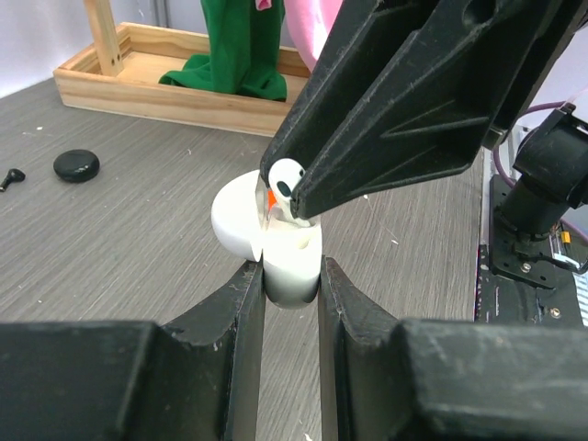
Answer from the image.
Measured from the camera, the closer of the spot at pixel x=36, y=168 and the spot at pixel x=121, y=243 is the spot at pixel x=121, y=243.
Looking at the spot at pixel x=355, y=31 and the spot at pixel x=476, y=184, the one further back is the spot at pixel x=476, y=184.
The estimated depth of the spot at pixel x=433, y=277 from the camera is 389 mm.
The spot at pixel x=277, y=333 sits 321 mm from the camera.
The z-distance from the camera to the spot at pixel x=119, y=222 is 390 mm.
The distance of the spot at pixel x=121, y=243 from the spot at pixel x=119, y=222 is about 30 mm.
